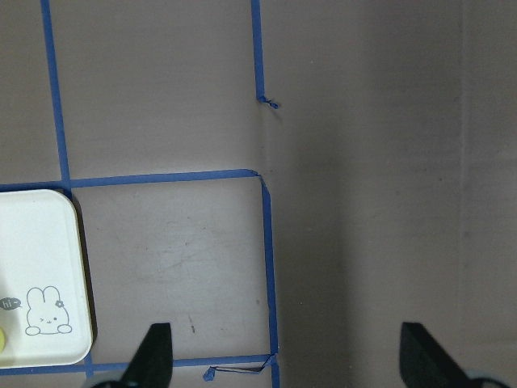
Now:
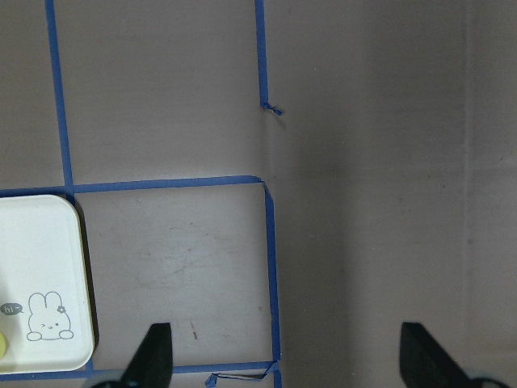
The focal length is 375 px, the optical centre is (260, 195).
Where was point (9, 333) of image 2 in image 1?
[7, 328]
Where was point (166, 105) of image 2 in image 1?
[162, 99]
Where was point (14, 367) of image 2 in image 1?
[13, 361]
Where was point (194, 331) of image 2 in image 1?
[192, 324]
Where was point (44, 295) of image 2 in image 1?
[42, 289]
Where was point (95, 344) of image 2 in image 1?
[94, 338]
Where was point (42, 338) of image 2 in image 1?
[40, 332]
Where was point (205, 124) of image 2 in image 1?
[201, 117]
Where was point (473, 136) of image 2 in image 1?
[470, 128]
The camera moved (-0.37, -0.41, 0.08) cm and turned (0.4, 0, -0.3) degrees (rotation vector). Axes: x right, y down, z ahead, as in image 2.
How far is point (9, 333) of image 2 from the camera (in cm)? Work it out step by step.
Match in image 1: (7, 328)
Lens distortion: small
Corrected for the turn = (7, 328) rotated by (-0.4, 0, 0.3) degrees = (6, 330)
Disparity in x = 6 − 9 = -3 px, too small to triangulate
Depth ≈ 47.1 cm
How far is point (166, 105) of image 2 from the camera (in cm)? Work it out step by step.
Match in image 1: (162, 99)
Lens distortion: small
Corrected for the turn = (162, 99) rotated by (-0.4, 0, 0.3) degrees = (163, 101)
Disparity in y = 101 − 105 = -4 px, too small to triangulate
Depth ≈ 44.0 cm
